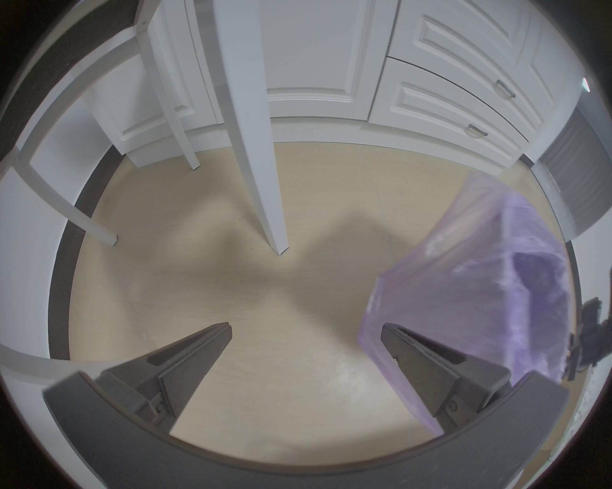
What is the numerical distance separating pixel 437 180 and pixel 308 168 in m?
0.41

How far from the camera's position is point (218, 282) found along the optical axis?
0.28 meters

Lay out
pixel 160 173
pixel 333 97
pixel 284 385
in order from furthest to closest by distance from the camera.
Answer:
pixel 160 173 > pixel 333 97 > pixel 284 385

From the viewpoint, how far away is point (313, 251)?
0.31 meters

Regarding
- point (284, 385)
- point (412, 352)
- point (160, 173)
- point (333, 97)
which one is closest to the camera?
point (412, 352)

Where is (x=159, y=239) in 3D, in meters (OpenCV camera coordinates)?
(-0.343, -0.012, 0.310)

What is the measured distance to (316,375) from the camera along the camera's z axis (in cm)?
22.6

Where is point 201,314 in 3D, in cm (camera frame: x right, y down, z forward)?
(-18.9, 12.5, 25.6)

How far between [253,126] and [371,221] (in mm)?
307

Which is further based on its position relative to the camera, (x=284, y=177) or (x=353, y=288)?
(x=284, y=177)

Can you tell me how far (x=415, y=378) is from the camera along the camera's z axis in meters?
0.06

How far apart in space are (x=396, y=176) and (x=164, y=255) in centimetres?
61.4

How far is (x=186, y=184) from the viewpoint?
375mm

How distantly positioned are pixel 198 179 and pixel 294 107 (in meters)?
0.31

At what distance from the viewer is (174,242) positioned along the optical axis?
12.14 inches

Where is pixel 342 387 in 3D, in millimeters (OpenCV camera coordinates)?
(62, 238, 217)

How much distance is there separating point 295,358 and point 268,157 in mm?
281

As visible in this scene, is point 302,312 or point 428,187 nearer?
point 302,312

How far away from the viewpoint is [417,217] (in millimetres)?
353

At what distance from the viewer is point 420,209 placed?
36.3 cm

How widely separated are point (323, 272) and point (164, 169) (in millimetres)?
580

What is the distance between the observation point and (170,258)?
0.963ft

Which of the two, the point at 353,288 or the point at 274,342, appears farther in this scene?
the point at 353,288
